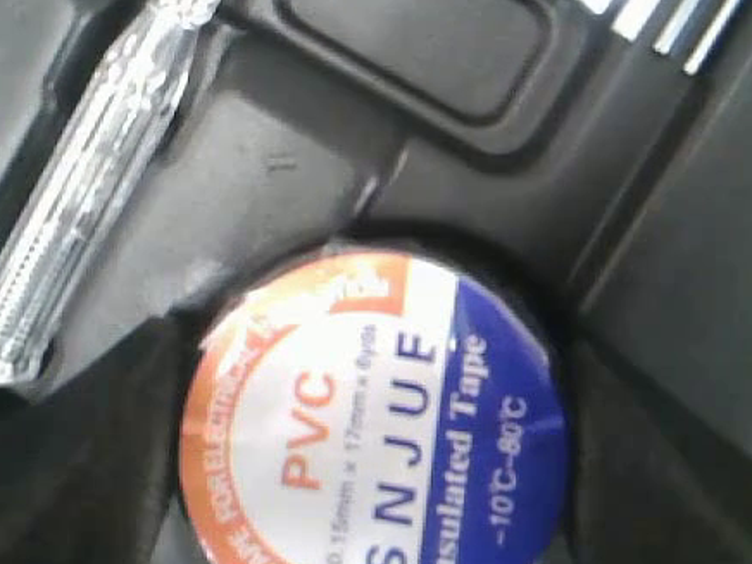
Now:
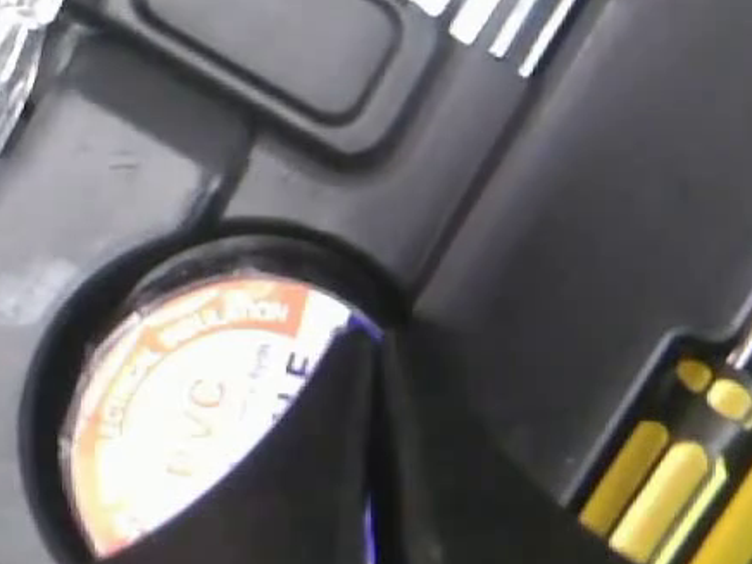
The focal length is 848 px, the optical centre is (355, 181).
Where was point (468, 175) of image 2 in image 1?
[627, 175]
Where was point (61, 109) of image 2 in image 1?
[216, 110]
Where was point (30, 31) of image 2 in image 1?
[185, 33]
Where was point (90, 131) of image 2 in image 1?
[245, 132]
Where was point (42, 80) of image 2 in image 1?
[192, 82]
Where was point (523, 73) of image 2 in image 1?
[689, 70]
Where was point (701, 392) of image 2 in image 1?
out of view
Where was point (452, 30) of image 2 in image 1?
[615, 27]
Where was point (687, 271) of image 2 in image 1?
out of view
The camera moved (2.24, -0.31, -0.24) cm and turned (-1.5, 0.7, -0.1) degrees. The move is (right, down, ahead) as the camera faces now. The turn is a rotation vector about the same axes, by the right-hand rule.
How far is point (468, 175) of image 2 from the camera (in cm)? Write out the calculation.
Match in image 1: (627, 175)
Lens distortion: small
With the camera's turn undone = (627, 175) rotated by (1.5, -0.7, 0.1) degrees = (616, 153)
Disparity in x = 616 - 468 = 148 px
Pixels from centre = 616 - 355 = 261 px
Depth = (focal length × move right - pixels from centre × move ahead) / disparity = (848 × 2.24 - 261 × (-0.24)) / 148 = (1899.52 - (-62.64)) / 148 = 1962.16 / 148 = 13.3 cm
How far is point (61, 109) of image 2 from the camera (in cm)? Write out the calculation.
Match in image 1: (216, 110)
Lens distortion: small
With the camera's turn undone = (216, 110) rotated by (1.5, -0.7, 0.1) degrees = (205, 87)
Disparity in x = 205 - 61 = 144 px
Pixels from centre = 205 - 355 = -150 px
Depth = (focal length × move right - pixels from centre × move ahead) / disparity = (848 × 2.24 - (-150) × (-0.24)) / 144 = (1899.52 - 36) / 144 = 1863.52 / 144 = 12.9 cm
